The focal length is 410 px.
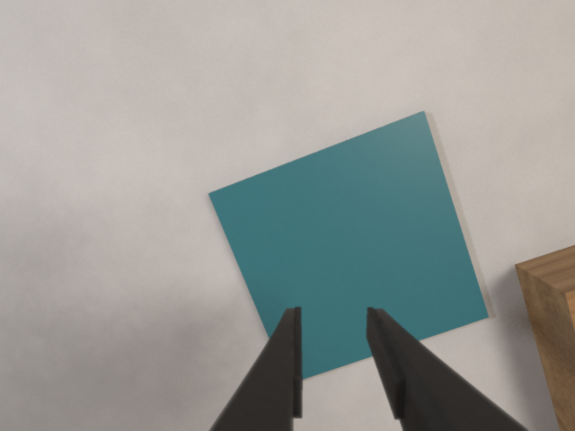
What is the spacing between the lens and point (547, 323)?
17.7cm

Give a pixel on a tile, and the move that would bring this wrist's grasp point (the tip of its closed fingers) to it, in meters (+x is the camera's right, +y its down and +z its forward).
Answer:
(354,242), offset (0.017, -0.018, 0.070)

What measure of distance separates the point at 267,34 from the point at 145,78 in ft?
0.184

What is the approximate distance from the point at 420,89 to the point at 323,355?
0.424ft

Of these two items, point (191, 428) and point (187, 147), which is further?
point (191, 428)

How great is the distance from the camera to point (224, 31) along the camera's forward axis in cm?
17.3

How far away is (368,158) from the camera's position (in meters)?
0.178

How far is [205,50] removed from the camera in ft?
0.573

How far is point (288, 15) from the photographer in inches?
6.75

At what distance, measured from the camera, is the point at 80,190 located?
187 millimetres

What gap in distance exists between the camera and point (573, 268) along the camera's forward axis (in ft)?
0.554

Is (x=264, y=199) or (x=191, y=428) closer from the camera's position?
(x=264, y=199)

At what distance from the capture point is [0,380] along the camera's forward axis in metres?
0.206

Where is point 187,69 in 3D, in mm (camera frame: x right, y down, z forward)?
(-43, -63, 176)

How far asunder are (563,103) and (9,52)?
0.787 ft

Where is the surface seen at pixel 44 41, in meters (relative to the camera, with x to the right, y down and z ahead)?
(-0.104, -0.075, 0.175)

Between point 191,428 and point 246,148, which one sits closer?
point 246,148

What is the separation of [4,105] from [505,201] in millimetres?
227
